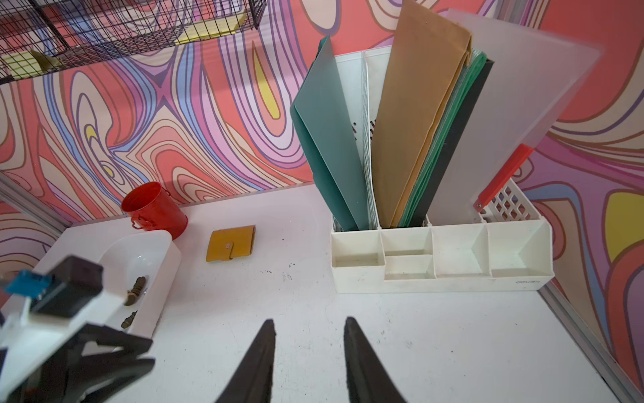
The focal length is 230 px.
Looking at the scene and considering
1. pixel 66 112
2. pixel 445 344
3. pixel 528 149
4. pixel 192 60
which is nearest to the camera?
pixel 528 149

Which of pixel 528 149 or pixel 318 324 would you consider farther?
pixel 318 324

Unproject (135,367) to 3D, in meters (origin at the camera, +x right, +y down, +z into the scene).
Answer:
(-0.184, 0.163, 0.236)

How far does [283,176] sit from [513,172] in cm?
49.5

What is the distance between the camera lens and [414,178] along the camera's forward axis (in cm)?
32.4

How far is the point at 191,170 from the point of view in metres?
0.626

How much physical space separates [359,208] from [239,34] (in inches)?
15.50

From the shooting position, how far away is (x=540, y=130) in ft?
0.903

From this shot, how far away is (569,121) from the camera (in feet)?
1.136

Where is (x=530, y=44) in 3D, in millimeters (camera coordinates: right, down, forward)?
(266, -177, 273)

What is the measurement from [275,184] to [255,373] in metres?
0.613

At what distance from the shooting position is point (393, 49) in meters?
0.415

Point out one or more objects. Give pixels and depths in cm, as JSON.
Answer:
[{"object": "shallow white plastic storage box", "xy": [168, 276], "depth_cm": 48.1}]

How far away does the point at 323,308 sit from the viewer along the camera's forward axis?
40.6 cm

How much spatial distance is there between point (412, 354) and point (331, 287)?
0.521ft

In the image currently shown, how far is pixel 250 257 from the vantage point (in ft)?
1.658

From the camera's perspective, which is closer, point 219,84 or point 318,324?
point 318,324

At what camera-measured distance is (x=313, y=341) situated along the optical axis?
37.5 centimetres
